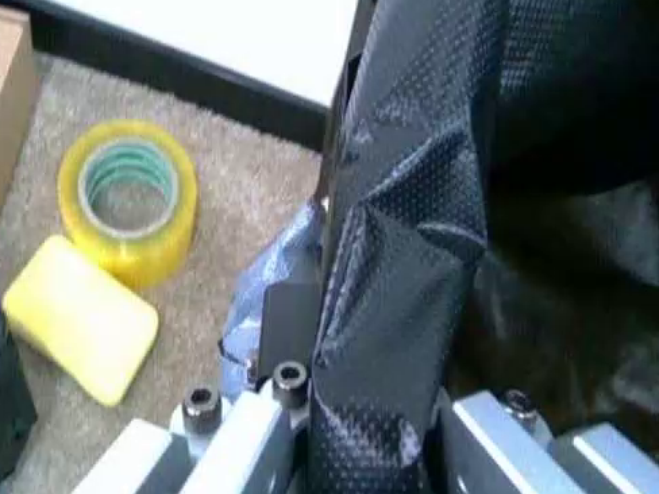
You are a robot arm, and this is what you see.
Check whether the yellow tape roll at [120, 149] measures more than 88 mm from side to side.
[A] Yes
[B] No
[A]
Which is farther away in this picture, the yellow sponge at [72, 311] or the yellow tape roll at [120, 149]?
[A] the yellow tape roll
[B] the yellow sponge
[A]
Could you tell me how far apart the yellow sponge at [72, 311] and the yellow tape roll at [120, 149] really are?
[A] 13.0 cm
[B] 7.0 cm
[A]
